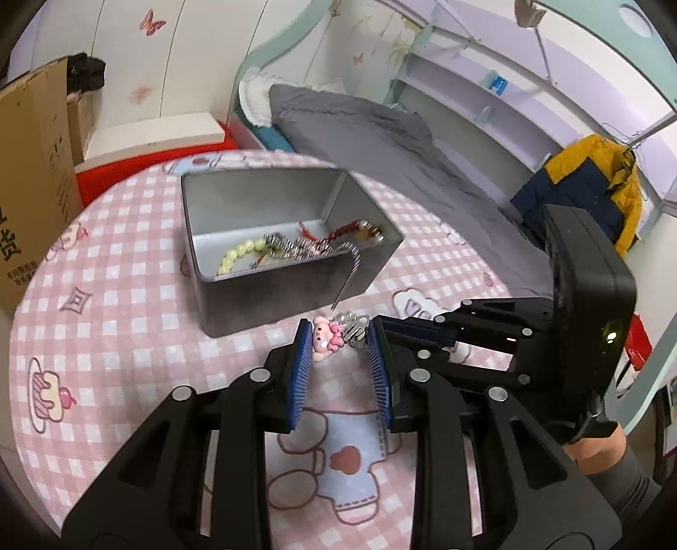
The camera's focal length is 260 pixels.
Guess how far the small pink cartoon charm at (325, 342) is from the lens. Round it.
~12 cm
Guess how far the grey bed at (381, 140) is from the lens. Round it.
~111 cm
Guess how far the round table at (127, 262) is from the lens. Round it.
~15 cm
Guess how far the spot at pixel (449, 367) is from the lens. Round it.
~12 cm
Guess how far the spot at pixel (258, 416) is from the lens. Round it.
~6 cm
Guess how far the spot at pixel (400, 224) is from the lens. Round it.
~33 cm
